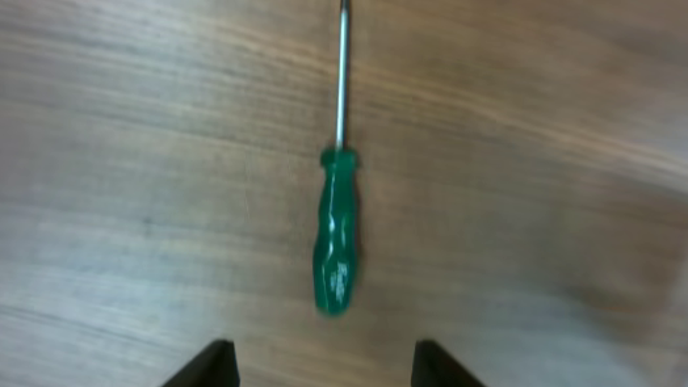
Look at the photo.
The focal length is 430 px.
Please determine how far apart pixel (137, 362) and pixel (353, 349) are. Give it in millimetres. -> The direct distance between pixel (137, 362) and pixel (353, 349) works out to 109 millimetres.
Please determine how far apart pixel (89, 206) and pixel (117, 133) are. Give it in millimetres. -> The direct distance between pixel (89, 206) and pixel (117, 133) works out to 36 millimetres.
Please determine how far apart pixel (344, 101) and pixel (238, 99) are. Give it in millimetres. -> The direct distance between pixel (344, 101) and pixel (238, 99) works out to 45 millimetres.
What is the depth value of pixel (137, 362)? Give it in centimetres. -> Pixel (137, 362) has a depth from the camera of 20.6 centimetres.
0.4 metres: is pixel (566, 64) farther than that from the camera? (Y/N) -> N
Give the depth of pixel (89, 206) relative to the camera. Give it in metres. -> From the viewpoint of this photo, pixel (89, 206) is 0.186 metres away.
